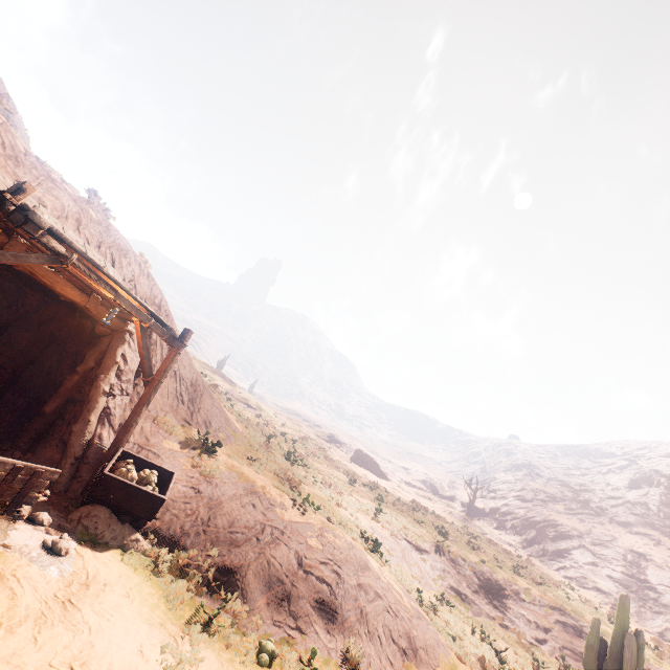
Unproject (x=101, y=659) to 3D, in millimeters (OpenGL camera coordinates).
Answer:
(-3069, -4250, -4395)

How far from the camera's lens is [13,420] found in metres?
10.1

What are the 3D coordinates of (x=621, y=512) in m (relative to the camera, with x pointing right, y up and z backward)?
(44.36, -27.49, -51.91)

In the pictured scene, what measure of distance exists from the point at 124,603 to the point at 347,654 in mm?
4748

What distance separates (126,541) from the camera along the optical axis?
23.4 ft

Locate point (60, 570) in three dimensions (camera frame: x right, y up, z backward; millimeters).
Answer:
(-4601, -3935, -5609)

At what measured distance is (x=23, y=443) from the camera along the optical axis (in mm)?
8875

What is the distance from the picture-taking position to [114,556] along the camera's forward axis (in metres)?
6.68

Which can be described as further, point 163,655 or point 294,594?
point 294,594

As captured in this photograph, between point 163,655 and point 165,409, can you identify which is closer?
point 163,655

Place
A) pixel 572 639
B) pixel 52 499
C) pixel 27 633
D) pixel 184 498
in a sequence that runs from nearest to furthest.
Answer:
pixel 27 633 → pixel 52 499 → pixel 184 498 → pixel 572 639

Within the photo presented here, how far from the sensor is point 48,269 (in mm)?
8227

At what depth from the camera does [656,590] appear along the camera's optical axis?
33.3 m

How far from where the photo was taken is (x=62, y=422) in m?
9.24

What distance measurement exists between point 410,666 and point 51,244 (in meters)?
12.3

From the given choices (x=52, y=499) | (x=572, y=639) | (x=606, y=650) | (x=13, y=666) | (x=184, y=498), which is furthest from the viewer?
(x=572, y=639)

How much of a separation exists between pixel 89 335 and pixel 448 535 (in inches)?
946

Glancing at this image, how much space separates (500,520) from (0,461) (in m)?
59.1

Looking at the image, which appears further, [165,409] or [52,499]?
[165,409]

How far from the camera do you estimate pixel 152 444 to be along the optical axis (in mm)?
10117

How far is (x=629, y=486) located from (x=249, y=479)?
257ft

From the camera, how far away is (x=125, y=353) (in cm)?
1037

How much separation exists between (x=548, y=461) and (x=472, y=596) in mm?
71830
